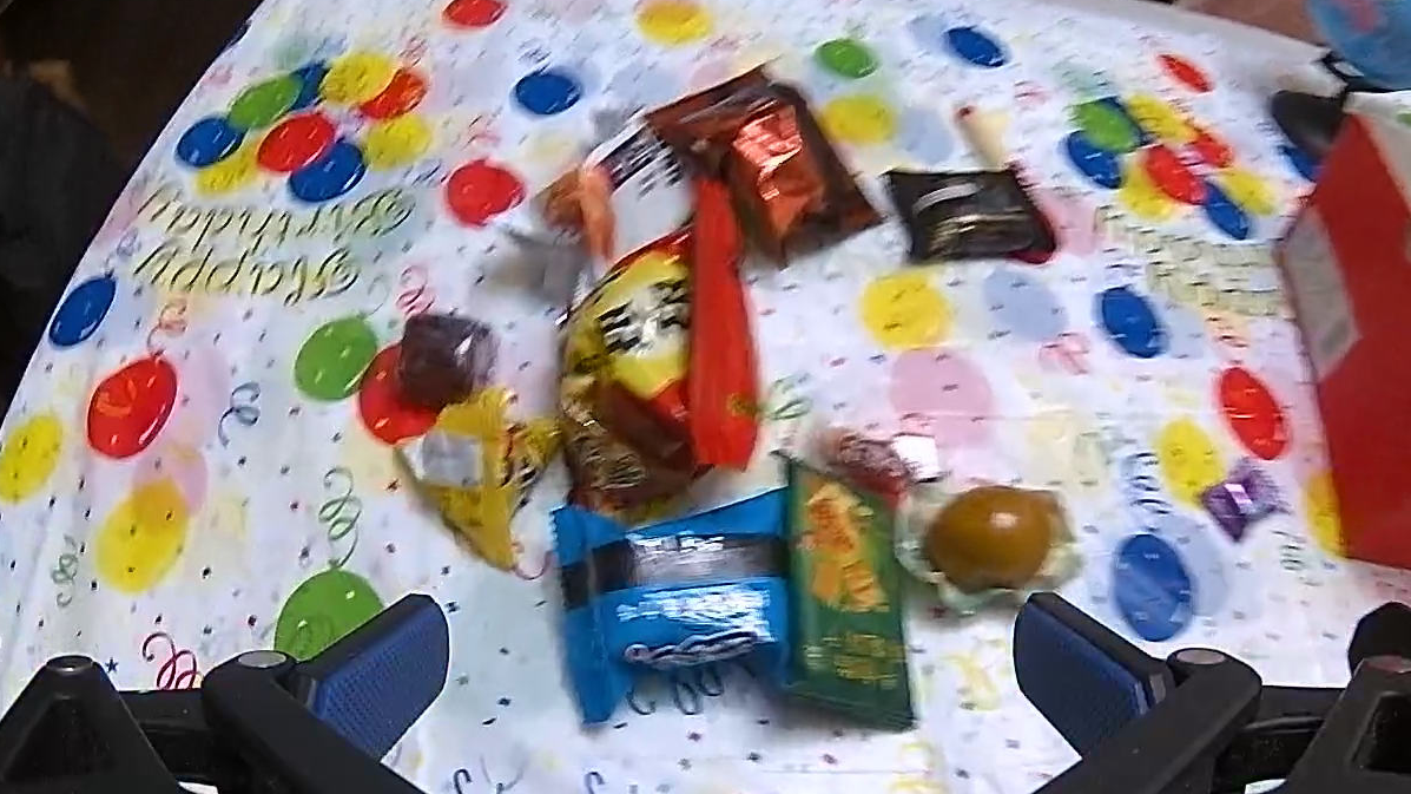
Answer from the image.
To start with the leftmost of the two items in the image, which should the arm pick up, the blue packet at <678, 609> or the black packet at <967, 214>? the blue packet
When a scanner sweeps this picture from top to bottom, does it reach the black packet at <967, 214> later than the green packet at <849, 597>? no
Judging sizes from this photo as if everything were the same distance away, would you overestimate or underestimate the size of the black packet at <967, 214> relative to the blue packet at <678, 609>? underestimate
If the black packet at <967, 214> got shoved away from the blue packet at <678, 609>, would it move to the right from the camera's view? yes
